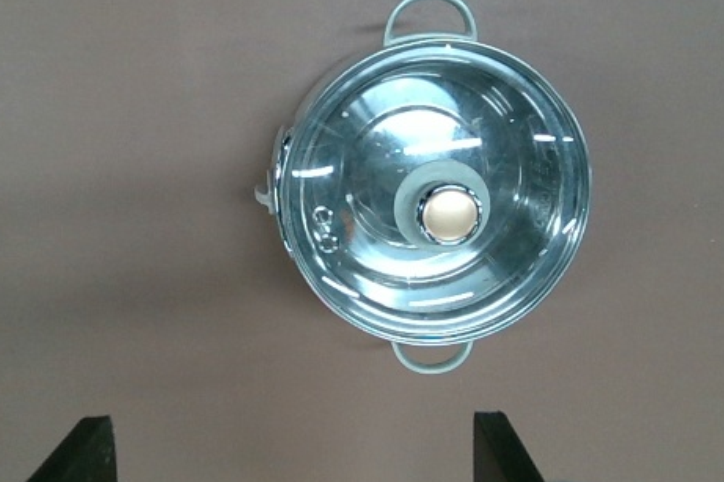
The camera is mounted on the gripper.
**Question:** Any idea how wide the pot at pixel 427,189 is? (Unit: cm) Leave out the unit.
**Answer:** 23.9

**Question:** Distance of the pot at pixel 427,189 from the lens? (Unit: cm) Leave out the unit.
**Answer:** 42.5

